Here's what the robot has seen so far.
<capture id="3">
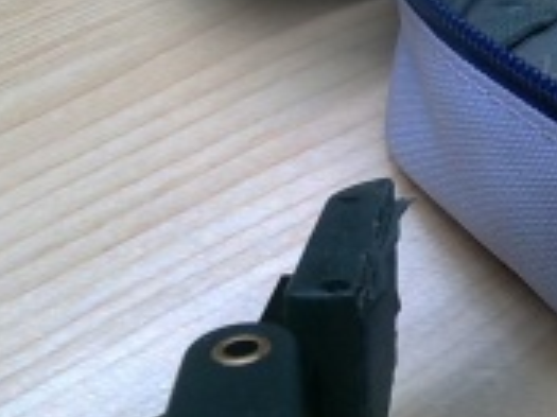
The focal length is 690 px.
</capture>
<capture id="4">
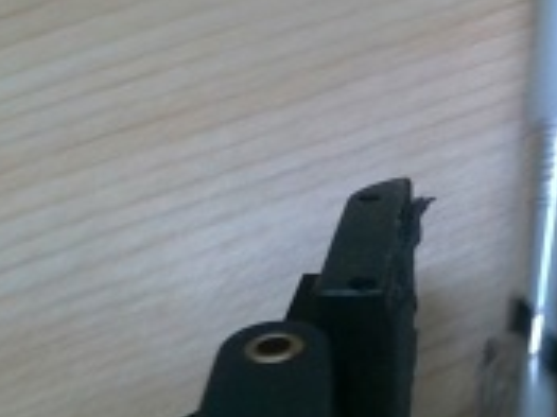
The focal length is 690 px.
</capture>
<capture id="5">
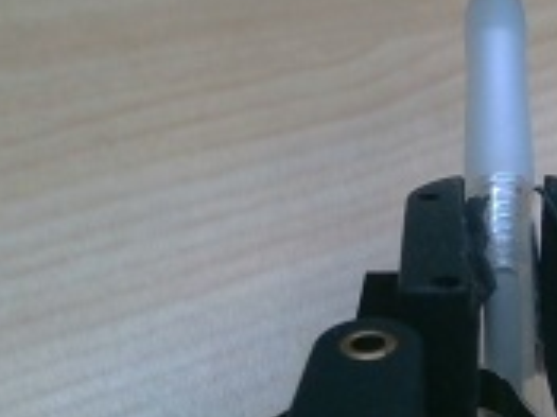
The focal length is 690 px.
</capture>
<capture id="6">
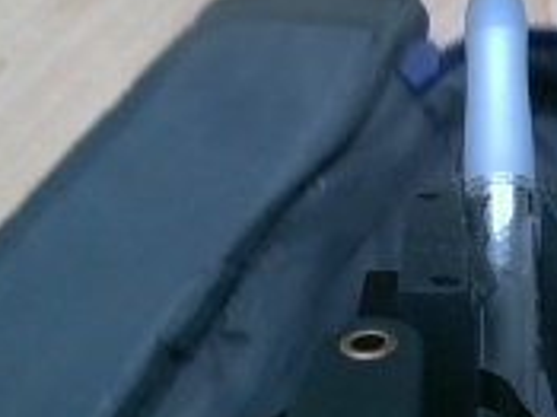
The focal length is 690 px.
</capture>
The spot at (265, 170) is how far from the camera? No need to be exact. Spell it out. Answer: eighteen centimetres
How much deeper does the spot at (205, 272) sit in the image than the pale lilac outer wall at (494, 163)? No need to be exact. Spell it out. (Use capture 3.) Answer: five centimetres
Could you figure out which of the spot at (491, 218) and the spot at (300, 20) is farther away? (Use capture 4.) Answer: the spot at (300, 20)
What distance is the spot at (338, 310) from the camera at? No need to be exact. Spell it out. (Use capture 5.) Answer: fourteen centimetres
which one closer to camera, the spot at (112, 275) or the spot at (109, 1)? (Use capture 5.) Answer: the spot at (112, 275)
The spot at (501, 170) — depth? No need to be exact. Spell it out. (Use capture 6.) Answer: ten centimetres
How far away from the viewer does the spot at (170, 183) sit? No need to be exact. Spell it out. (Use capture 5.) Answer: seventeen centimetres
